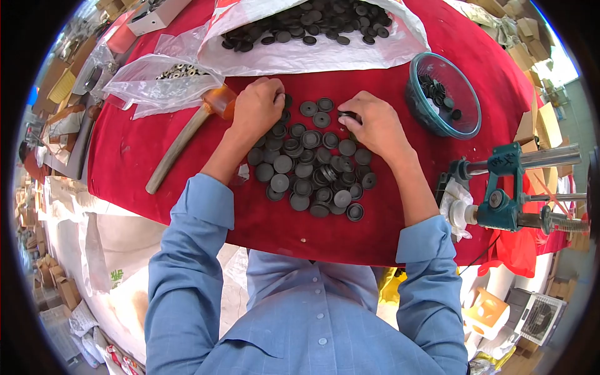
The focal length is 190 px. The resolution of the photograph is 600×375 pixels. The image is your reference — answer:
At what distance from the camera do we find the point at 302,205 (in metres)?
0.342

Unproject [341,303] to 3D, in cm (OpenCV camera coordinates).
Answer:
(6.0, 19.1, 30.0)

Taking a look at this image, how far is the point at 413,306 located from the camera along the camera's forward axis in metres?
0.247

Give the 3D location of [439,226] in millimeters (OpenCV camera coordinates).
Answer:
(210, 49, 251)

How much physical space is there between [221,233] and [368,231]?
0.270 metres

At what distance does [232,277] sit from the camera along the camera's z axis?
39.50 inches

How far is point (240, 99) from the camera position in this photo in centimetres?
28.0

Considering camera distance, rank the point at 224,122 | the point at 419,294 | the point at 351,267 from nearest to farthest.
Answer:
1. the point at 419,294
2. the point at 224,122
3. the point at 351,267

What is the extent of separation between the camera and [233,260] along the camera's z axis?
3.317ft

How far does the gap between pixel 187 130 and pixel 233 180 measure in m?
0.143

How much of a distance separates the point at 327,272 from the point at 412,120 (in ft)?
1.376

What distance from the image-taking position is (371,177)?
35.2 centimetres

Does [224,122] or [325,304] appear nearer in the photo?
[325,304]

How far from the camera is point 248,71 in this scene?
1.030ft

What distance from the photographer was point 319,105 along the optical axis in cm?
35.1

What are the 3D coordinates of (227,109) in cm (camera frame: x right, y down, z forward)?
(-14.7, -15.7, 30.4)

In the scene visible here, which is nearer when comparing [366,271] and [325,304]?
[325,304]

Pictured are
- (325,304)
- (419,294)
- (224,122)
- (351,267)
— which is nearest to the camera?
(419,294)

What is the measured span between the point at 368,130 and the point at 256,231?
0.263 meters

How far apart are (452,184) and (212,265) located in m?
0.496

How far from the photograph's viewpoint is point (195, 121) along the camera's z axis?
0.307 m

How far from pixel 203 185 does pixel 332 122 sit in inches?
10.35

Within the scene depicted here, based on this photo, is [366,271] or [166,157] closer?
[166,157]
